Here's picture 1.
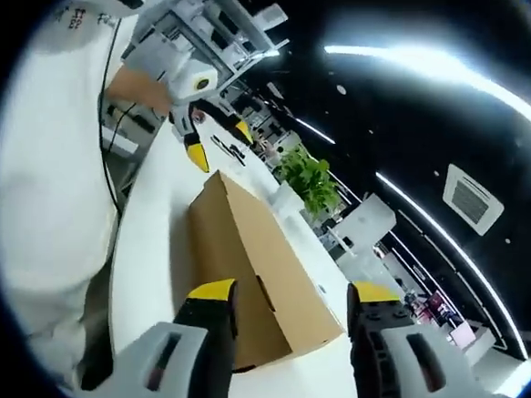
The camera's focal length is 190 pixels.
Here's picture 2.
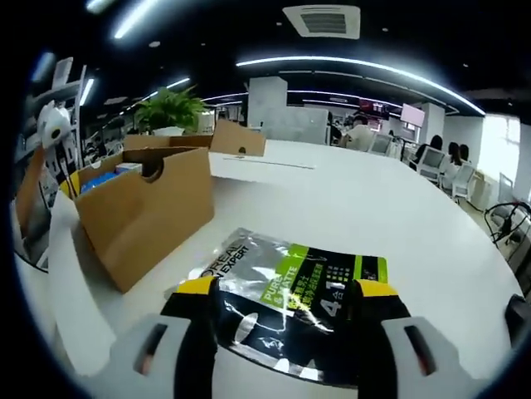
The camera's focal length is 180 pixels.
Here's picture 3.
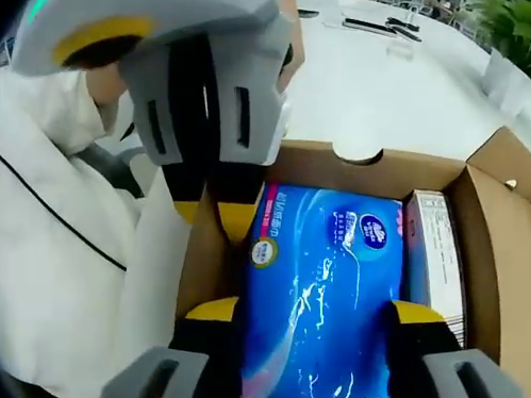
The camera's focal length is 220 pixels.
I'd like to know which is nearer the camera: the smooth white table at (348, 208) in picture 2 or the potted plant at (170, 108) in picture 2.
It's the smooth white table.
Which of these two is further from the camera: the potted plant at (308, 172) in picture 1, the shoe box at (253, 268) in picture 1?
The potted plant is further.
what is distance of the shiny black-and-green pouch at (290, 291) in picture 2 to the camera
Maybe 12.2 cm.
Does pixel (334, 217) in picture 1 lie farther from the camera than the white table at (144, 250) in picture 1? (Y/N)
Y.
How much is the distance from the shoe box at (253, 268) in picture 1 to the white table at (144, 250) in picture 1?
I'd say 13.7 cm.
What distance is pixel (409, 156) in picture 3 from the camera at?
Pixel (409, 156) in picture 3 sits about 10.7 cm away.
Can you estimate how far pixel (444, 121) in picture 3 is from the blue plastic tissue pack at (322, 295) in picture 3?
The distance is about 32.7 cm.
